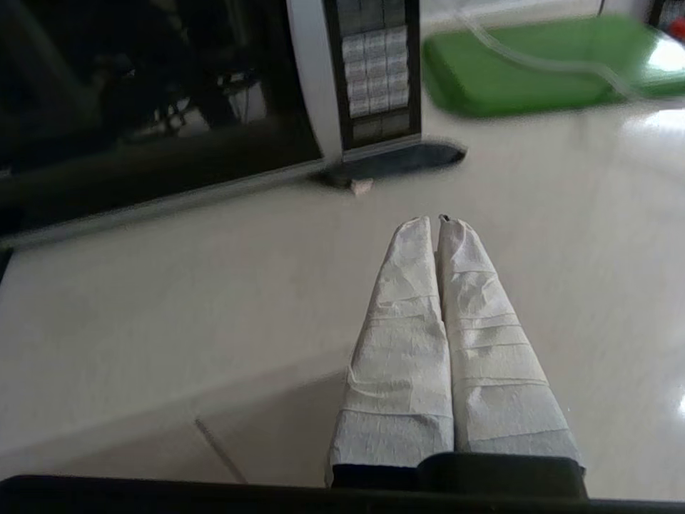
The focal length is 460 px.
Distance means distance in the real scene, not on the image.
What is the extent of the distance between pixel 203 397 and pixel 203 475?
2.34 inches

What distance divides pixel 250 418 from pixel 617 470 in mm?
260

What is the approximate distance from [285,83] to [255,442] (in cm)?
31.6

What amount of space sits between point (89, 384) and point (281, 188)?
0.274m

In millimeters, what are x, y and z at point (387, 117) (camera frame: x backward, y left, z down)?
(-482, -48, -147)

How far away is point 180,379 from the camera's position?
38.8cm

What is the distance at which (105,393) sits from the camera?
39.0 centimetres

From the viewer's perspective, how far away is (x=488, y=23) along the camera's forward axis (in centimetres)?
73.8

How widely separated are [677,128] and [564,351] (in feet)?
1.209

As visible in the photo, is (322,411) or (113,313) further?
(113,313)

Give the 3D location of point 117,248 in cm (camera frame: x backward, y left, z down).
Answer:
(-51.7, 24.0, -1.0)

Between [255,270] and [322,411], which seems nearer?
[322,411]

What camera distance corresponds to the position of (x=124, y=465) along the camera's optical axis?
13.63 inches

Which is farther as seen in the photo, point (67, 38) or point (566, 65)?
point (566, 65)

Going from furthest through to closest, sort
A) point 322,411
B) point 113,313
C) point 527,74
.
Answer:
point 527,74 → point 113,313 → point 322,411

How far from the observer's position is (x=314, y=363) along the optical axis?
1.236ft

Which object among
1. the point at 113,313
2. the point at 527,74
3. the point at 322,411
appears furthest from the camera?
the point at 527,74

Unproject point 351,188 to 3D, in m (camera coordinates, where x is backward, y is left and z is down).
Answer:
(-0.530, -0.012, -0.078)

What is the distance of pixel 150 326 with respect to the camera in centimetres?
43.5

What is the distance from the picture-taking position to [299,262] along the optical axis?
46.3 centimetres

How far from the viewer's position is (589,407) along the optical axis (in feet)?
1.034

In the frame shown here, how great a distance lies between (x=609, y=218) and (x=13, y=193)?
573 millimetres

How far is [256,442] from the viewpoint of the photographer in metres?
0.337
